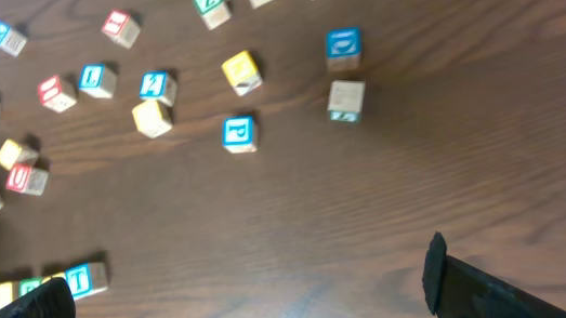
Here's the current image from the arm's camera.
the red-lettered cube located at x=56, y=92 forward distance from tips along the tool axis = 36 centimeters
L/R of the red-lettered cube located at x=56, y=92 w.r.t. gripper = left
axial distance tip to the yellow block located at x=239, y=68 = 31 centimeters
Aim at the yellow block located at x=239, y=68 image vertical direction = up
